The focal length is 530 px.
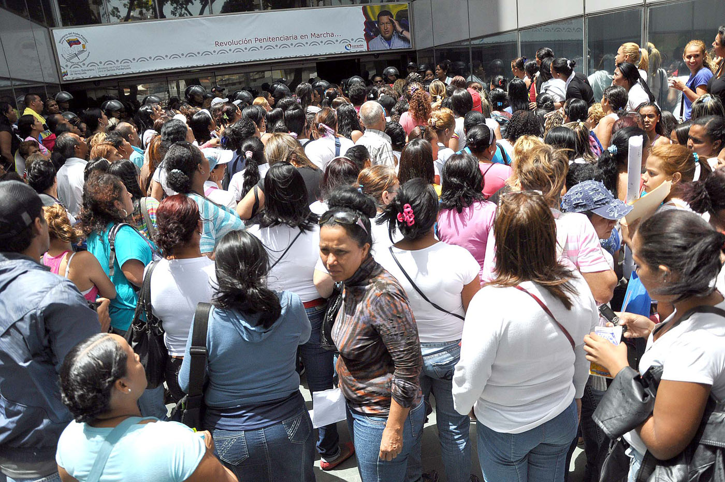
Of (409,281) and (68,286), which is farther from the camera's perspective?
(409,281)

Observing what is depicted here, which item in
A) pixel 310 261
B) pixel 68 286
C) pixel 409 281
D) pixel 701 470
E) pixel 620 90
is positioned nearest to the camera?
pixel 701 470

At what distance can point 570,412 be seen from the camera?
208 centimetres

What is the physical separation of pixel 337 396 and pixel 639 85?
16.7 feet

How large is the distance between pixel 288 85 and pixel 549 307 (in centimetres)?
1672

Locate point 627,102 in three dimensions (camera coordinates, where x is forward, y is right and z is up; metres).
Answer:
(5.52, 2.79, 1.45)

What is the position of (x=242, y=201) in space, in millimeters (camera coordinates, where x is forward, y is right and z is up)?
(3762, -862, 284)

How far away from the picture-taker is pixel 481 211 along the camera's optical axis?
9.68ft

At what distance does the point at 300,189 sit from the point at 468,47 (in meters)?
12.9

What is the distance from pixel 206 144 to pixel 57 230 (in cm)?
293

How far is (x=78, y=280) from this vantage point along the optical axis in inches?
106

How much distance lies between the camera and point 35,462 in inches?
74.4

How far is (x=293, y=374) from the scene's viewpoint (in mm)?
2246

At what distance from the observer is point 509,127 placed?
485 centimetres

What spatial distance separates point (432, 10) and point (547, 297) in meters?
16.2

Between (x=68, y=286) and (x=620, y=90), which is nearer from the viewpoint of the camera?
(x=68, y=286)

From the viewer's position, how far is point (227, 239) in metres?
2.11

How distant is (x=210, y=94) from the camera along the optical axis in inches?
423

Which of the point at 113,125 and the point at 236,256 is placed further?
the point at 113,125

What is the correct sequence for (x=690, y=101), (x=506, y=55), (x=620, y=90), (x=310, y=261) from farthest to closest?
(x=506, y=55), (x=690, y=101), (x=620, y=90), (x=310, y=261)

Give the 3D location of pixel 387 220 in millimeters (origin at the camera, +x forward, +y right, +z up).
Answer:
(2562, 123, 100)

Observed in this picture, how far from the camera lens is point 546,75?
7.00 metres

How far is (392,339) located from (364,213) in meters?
0.60
